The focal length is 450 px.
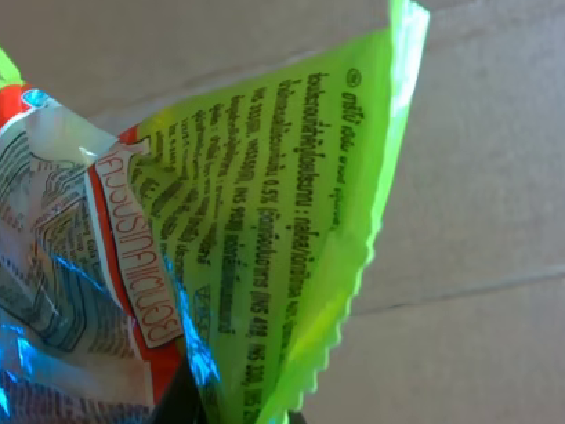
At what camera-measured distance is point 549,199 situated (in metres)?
0.233

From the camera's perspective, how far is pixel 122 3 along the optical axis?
0.221 m

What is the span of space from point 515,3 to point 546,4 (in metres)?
0.013

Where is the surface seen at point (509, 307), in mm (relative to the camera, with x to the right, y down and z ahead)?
(115, 49, 246)

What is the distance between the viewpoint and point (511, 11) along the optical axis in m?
0.217

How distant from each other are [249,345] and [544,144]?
210 mm

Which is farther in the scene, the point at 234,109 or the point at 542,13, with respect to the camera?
the point at 542,13

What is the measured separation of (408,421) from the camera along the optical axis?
262mm

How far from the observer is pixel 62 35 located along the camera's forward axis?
0.224m

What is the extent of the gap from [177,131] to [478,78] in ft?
0.593

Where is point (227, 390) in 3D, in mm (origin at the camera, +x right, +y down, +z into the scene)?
(-9, 29, 72)

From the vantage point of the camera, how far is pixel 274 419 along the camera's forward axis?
2.54 inches

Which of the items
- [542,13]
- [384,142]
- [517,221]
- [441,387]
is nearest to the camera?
[384,142]

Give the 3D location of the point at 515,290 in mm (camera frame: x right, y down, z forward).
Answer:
(118, 40, 244)

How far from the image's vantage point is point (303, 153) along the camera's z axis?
7.2cm

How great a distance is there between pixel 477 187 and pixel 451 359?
9.4cm

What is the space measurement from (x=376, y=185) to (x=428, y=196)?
17.6 centimetres

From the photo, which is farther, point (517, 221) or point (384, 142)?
point (517, 221)

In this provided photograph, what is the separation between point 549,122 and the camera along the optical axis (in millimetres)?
226

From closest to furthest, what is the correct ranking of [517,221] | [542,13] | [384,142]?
[384,142], [542,13], [517,221]

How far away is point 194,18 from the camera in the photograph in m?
0.221

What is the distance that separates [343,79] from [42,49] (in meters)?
0.218

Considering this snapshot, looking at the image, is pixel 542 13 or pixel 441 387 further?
pixel 441 387
